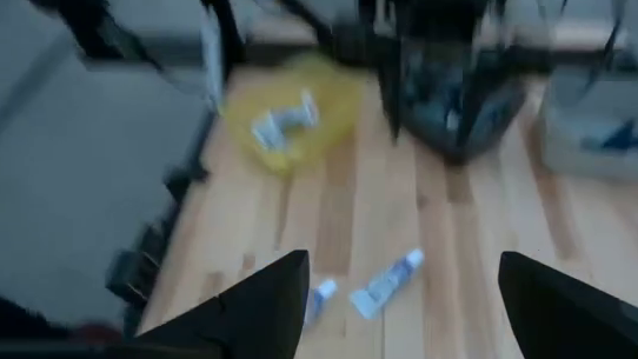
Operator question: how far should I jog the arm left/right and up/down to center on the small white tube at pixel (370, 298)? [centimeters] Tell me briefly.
Slide 0.9 centimeters left and 20.8 centimeters down.
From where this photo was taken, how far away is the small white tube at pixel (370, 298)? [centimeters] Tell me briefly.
The camera is 44.9 centimeters from the small white tube at pixel (370, 298).
